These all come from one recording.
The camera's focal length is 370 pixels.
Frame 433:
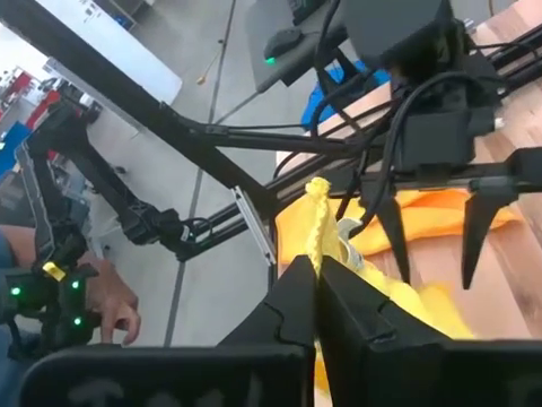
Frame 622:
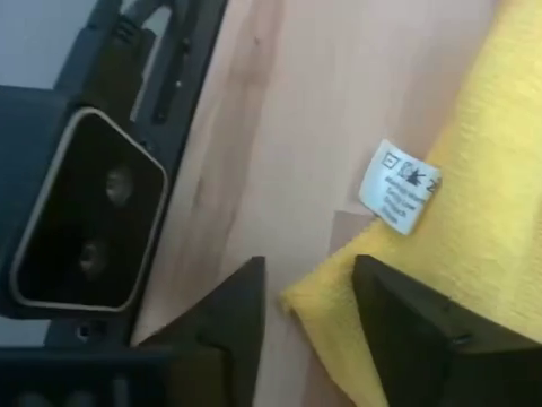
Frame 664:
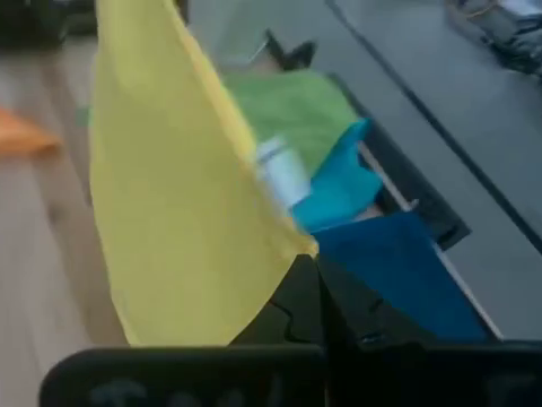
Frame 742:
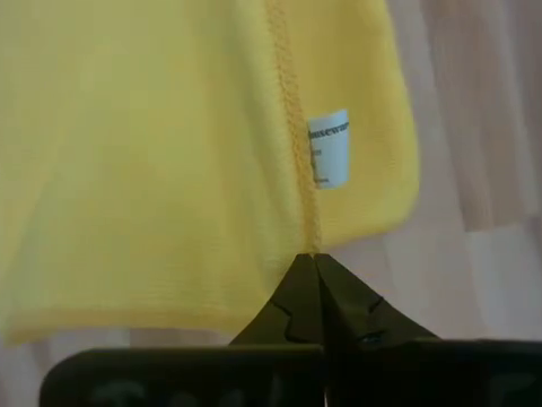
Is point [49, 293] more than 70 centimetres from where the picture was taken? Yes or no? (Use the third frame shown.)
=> no
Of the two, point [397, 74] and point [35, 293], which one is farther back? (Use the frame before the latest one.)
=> point [397, 74]
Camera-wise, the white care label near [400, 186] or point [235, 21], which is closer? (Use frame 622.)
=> the white care label near [400, 186]
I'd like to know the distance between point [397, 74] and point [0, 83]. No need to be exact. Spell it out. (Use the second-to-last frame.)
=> two hundred fifteen centimetres
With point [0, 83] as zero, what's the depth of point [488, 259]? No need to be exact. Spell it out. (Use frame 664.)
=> one hundred seventeen centimetres
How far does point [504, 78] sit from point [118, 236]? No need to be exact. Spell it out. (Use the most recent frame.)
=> twenty centimetres
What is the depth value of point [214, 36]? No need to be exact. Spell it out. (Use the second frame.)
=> twelve centimetres
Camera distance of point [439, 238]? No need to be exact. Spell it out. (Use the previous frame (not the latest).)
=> eighty-eight centimetres
